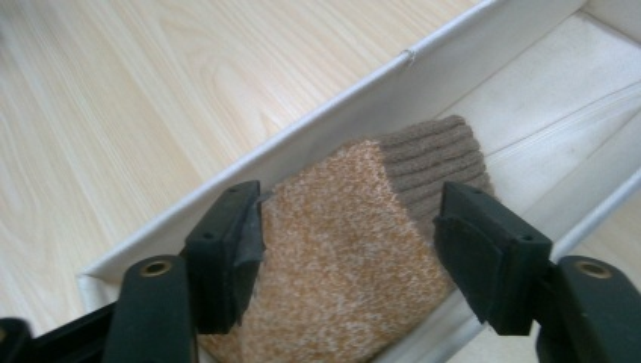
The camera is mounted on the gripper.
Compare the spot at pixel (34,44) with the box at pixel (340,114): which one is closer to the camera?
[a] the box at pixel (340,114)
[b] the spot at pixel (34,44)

a

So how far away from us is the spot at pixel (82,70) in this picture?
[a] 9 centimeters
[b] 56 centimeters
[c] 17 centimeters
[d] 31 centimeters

d

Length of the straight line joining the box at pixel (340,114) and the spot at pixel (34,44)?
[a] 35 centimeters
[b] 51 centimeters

a

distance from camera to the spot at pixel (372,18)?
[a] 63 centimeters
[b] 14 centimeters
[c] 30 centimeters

c

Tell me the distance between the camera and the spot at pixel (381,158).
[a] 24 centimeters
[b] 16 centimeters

b

